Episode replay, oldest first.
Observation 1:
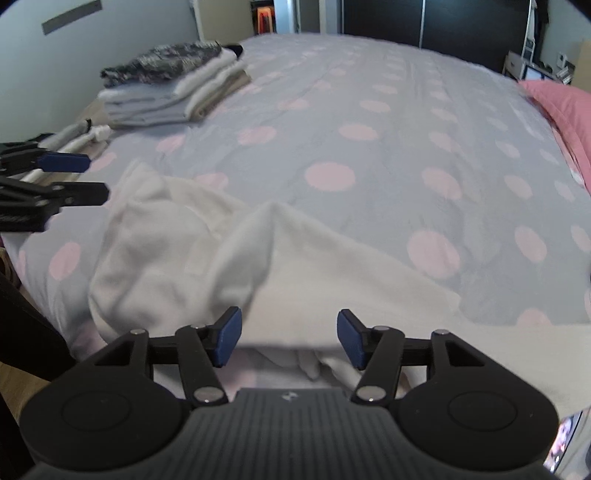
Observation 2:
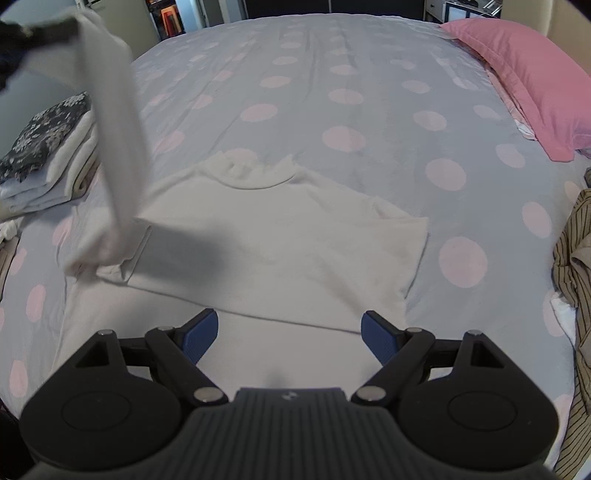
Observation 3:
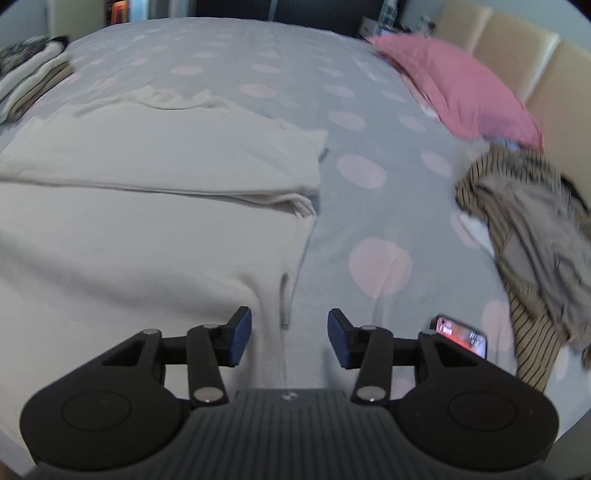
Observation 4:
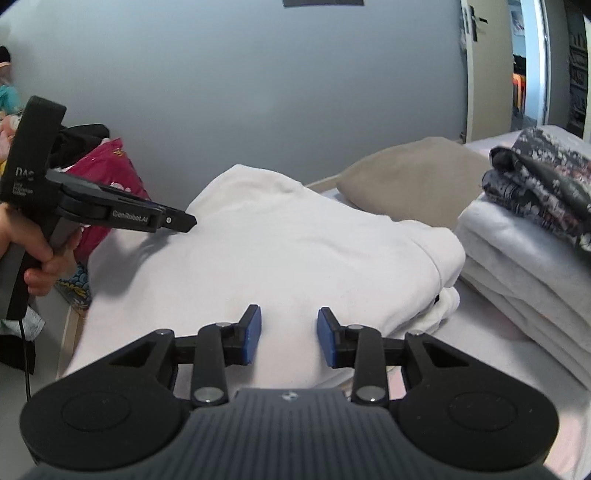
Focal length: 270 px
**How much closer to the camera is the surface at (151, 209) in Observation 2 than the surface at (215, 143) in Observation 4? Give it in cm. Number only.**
75.2

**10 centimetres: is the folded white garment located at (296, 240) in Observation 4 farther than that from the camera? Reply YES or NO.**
YES

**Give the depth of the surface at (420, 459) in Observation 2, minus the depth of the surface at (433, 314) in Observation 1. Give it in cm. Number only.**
-20.5

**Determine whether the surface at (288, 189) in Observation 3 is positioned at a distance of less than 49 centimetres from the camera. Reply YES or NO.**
YES

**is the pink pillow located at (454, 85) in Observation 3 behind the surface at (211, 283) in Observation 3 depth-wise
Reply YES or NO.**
YES

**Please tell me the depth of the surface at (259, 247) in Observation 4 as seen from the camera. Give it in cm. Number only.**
20.0

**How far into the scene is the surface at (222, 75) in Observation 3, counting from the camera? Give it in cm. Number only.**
47.9

